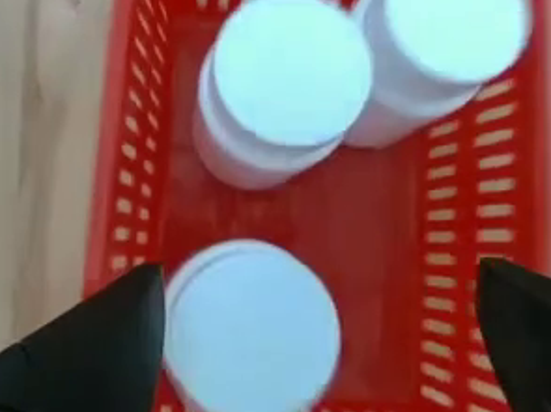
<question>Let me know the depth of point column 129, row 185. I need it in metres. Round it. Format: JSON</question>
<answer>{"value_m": 0.15}</answer>
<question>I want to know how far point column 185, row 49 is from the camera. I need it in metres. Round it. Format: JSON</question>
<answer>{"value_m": 0.20}</answer>
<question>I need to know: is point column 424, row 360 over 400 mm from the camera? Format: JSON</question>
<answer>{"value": false}</answer>
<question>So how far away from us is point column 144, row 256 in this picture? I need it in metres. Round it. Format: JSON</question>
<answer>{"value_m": 0.18}</answer>
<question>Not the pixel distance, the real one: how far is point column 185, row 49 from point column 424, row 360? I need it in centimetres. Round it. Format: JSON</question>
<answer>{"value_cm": 13}</answer>
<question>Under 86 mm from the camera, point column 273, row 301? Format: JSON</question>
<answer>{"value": false}</answer>
